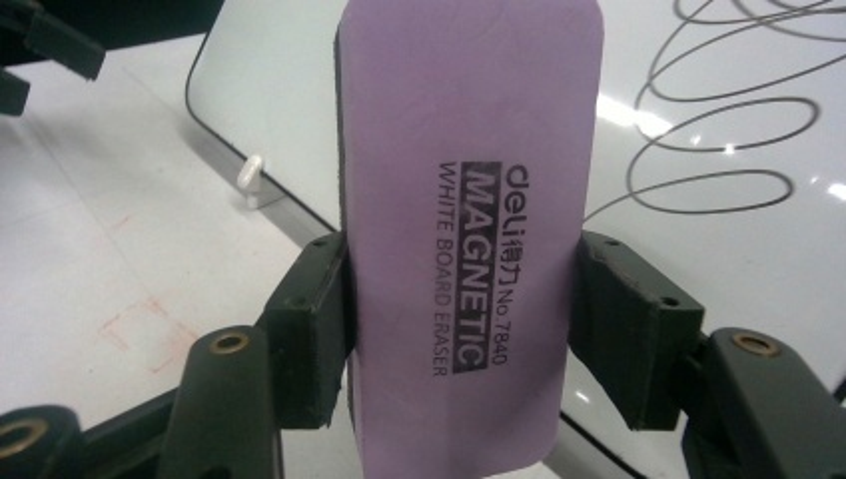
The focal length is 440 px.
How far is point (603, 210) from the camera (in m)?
0.169
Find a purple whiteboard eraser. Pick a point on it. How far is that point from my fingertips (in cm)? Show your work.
Where the fingertips would meet: at (456, 264), depth ~ 11.2 cm
Purple whiteboard eraser: at (471, 72), depth ~ 7.7 cm
Forward = object depth - fingertip depth = 7.7 - 11.2 = -3.5 cm
Right of the fingertips ~ 0.0 cm
Down from the fingertips ~ -3.6 cm
Total distance = sqrt(forward**2 + right**2 + down**2) = sqrt((-3.5)**2 + 0.0**2 + (-3.6)**2) = 5.0 cm
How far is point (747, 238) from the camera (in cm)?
14.5
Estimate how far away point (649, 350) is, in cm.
7.1
